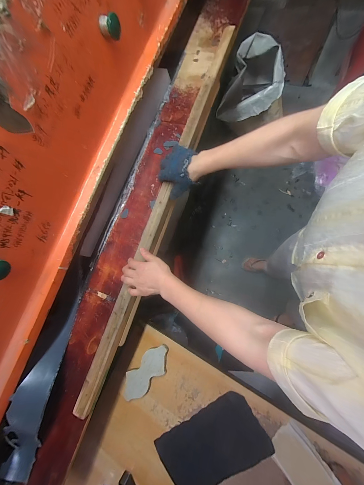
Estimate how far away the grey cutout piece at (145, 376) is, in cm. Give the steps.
Edge pixels: (168, 348), (123, 397)
True size: about 20.3 cm
Size in the image = sqrt((168 - 123)^2 + (397 - 348)^2) = 67 px
Focal length: about 190 px
Distance from the camera = focal length * true size / size in the image = 190 * 20.3 / 67 = 57.6 cm
